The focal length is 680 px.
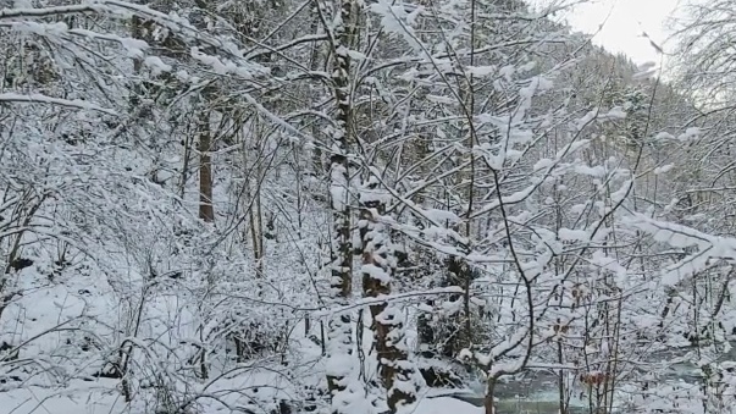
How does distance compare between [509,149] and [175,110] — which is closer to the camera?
[509,149]

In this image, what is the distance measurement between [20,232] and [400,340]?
4842 mm

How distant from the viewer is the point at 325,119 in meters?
7.41

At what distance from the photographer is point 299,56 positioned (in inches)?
393

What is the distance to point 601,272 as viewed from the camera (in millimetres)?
5799

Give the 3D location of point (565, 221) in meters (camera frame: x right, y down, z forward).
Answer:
(2.16, 0.18, 7.27)

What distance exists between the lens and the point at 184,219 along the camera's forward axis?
8.36 m

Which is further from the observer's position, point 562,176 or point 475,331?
point 475,331

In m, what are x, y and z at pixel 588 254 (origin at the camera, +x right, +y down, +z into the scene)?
(1.91, 0.43, 5.74)

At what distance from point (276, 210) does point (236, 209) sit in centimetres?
213

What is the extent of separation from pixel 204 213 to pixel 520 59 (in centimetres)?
687

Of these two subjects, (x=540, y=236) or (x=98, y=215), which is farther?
(x=98, y=215)

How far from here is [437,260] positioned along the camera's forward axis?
27.9ft

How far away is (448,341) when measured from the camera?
10654 millimetres

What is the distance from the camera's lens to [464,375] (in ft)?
35.8

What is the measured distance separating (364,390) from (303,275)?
3.42 meters

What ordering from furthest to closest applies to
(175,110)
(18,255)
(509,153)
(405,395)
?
(18,255)
(175,110)
(405,395)
(509,153)

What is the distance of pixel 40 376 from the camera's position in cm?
784

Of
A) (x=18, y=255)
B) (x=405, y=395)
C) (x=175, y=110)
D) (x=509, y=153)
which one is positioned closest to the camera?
(x=509, y=153)

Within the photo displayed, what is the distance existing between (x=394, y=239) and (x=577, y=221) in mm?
2508

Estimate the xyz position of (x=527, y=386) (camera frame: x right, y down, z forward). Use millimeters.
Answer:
(2627, 2947, 10675)

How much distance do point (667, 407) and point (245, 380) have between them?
5.82 m

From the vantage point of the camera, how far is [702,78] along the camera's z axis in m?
13.1
